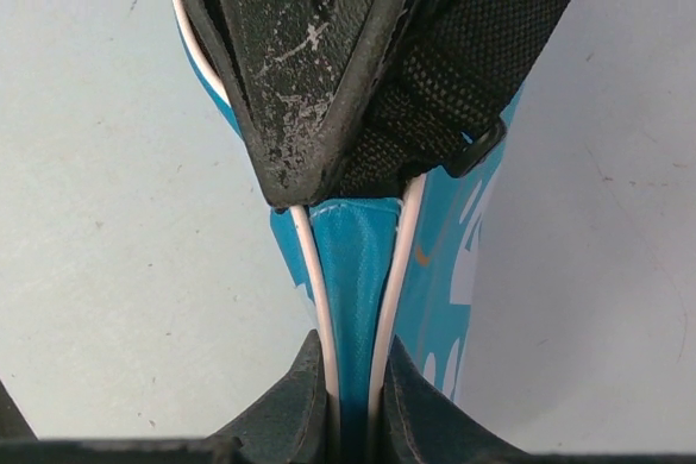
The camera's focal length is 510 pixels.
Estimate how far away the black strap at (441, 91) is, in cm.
9.3
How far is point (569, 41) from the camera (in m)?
0.361
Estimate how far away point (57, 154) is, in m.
0.293
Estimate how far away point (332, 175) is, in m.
0.094
